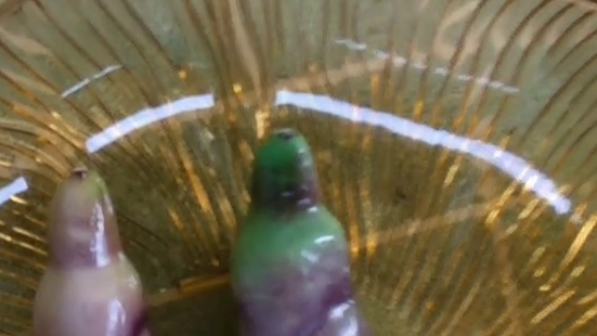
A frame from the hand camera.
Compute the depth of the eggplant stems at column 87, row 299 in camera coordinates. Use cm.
about 19.3 centimetres

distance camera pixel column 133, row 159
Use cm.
about 20.8 centimetres

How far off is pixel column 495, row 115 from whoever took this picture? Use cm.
about 22.0 centimetres

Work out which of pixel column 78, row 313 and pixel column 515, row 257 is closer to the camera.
pixel column 78, row 313

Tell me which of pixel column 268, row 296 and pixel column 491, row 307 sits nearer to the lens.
pixel column 268, row 296

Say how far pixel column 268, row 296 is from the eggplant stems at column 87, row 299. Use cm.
about 3.7 centimetres

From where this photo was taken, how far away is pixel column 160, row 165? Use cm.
about 20.9 centimetres

